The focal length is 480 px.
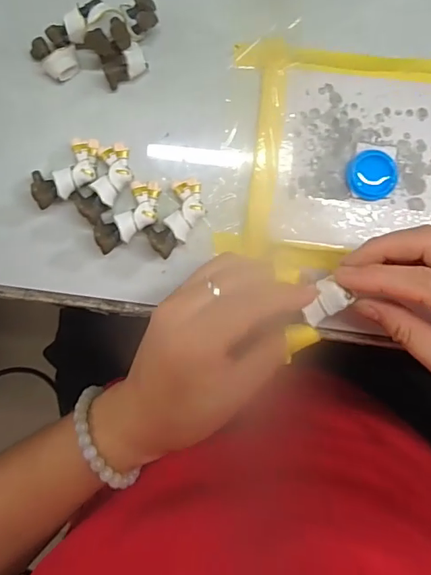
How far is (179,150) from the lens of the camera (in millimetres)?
293

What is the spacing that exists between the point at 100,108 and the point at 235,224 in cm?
11.3

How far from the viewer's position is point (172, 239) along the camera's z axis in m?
0.279

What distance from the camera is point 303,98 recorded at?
28.9cm

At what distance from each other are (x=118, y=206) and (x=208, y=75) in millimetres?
101

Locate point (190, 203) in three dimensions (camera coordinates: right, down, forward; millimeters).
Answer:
(-15, -51, 280)

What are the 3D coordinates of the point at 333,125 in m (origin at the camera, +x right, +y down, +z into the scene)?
(0.072, -0.101, 0.291)

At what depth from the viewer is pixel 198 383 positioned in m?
0.239

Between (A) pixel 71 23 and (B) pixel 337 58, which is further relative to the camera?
(B) pixel 337 58

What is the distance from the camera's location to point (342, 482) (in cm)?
32.3

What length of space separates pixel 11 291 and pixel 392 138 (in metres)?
0.261

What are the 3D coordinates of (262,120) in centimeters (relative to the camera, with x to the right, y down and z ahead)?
(2.9, -10.6, 29.1)

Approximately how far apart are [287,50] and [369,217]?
4.52 inches

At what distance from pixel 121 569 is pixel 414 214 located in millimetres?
248

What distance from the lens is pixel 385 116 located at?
0.955ft

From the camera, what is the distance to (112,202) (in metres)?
0.277

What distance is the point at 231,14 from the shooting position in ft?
0.930

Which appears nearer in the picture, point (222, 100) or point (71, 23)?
point (71, 23)

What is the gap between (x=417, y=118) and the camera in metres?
0.292

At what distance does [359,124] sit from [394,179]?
0.039 m
